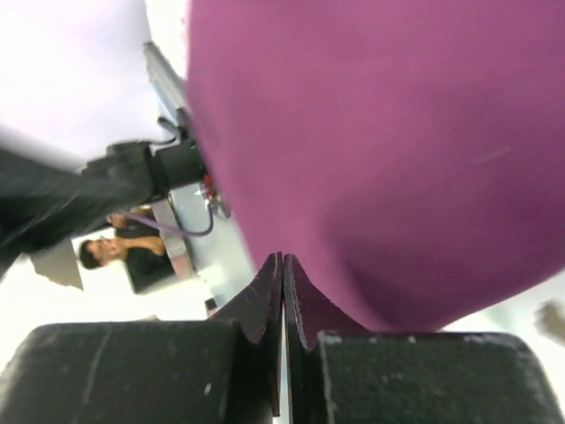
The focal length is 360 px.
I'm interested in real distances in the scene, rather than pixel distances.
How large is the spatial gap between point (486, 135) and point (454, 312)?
0.062m

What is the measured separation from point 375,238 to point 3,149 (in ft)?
0.687

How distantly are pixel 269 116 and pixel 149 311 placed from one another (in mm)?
2703

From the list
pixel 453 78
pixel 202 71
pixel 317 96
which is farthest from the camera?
pixel 202 71

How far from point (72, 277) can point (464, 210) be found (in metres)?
1.189

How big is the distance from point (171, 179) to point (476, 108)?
1.467 ft

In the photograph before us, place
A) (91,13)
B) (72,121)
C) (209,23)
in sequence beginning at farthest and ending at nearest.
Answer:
1. (72,121)
2. (91,13)
3. (209,23)

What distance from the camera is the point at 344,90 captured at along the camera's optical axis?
0.136 m

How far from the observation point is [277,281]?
0.357 feet

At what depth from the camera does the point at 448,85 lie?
10.6 centimetres

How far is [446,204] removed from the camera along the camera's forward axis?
4.48 inches

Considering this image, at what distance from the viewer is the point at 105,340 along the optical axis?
0.107 ft

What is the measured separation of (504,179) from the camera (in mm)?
103

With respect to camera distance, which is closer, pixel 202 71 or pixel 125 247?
pixel 202 71

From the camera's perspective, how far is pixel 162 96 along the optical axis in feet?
2.160

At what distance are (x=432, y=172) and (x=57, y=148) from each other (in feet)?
2.568

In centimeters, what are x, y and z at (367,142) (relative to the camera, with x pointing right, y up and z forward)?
(3.2, 2.6, 13.1)

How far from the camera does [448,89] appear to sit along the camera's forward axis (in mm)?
106

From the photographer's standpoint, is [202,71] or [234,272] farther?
[234,272]

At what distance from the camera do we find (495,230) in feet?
0.354

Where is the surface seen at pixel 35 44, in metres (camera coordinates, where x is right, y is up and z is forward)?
(-0.399, 0.271, 0.578)

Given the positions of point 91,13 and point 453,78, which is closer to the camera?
point 453,78

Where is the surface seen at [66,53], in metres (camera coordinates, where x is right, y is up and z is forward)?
(-0.368, 0.270, 0.607)
